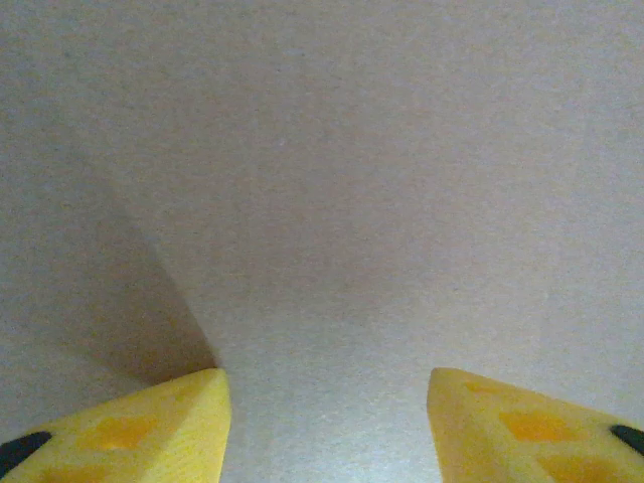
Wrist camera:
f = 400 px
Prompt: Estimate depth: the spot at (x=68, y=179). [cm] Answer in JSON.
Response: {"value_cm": 7.2}

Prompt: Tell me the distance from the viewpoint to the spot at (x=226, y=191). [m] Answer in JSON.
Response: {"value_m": 0.083}

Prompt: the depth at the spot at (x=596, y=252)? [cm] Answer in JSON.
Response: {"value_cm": 13.6}

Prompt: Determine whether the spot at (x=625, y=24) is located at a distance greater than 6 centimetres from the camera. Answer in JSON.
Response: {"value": true}

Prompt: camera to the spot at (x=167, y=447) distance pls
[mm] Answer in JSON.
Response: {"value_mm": 61}

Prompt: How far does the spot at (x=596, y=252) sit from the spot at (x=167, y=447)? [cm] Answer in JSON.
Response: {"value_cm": 14.4}

